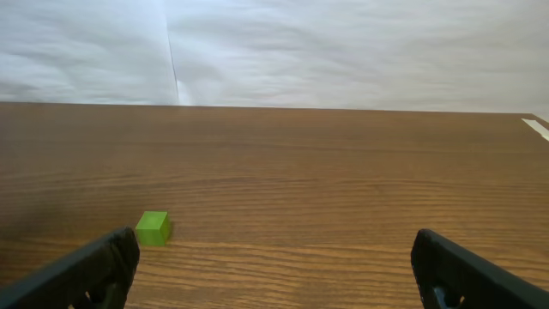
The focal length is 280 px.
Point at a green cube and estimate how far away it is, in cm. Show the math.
Position in the image: (153, 228)
Edges: (153, 211), (153, 245)
Size in the image = 245 - 211 = 34 px
Real size ≈ 3.7 cm
Depth = focal length × real size / size in the image = 280 × 3.7 / 34 = 30.5 cm
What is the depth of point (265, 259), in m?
0.299
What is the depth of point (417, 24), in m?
0.539
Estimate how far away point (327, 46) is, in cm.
56.9
